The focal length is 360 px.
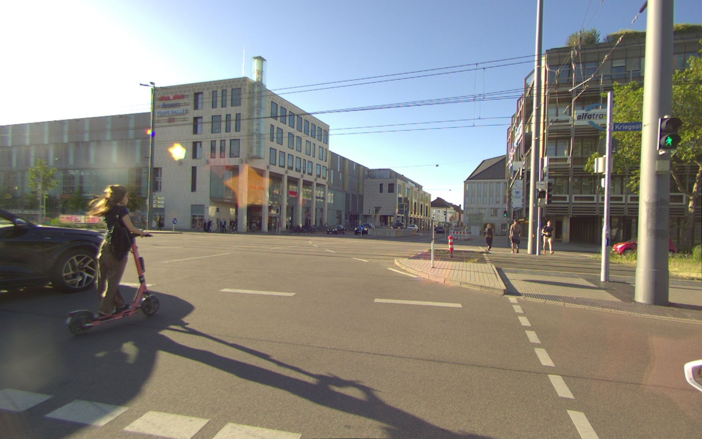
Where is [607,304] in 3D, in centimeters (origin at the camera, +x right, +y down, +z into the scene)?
(436, 136, 619)

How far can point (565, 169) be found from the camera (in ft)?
129

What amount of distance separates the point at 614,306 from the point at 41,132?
85.3 m

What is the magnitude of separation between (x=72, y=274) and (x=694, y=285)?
38.4 ft

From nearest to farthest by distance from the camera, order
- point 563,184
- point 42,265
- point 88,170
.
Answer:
point 42,265, point 563,184, point 88,170

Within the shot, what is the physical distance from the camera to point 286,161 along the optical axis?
6094cm

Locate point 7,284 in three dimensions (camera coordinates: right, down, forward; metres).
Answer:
(-5.35, 0.92, 5.57)

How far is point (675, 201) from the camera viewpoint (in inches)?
1416

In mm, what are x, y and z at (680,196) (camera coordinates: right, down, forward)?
(32422, -2480, 35666)

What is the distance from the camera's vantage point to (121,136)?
58.2 meters

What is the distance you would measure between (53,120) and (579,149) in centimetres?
8162

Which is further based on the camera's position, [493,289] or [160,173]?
[160,173]

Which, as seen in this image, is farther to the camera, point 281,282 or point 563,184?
point 563,184

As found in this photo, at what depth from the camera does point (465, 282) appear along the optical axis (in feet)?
25.4

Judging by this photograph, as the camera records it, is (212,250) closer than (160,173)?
Yes

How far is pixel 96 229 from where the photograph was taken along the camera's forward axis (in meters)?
4.24

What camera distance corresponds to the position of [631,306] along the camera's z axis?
241 inches

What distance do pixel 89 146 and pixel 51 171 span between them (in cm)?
3222

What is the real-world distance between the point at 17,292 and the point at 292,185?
6433 centimetres

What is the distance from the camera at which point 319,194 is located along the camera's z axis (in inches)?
2863

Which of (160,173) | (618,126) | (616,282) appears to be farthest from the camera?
(160,173)

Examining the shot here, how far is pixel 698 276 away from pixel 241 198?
159ft

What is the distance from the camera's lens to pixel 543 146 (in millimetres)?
39160
